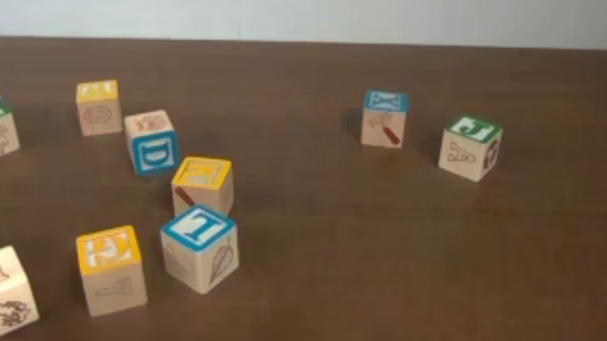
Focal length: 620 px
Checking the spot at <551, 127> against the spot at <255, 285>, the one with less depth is the spot at <255, 285>.
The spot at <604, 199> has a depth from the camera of 42 cm.
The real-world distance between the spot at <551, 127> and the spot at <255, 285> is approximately 29 cm.
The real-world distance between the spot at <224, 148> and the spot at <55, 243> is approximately 14 cm.
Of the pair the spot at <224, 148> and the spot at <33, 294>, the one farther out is the spot at <224, 148>.
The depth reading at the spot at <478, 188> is 42 cm.
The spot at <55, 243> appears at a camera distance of 36 cm.
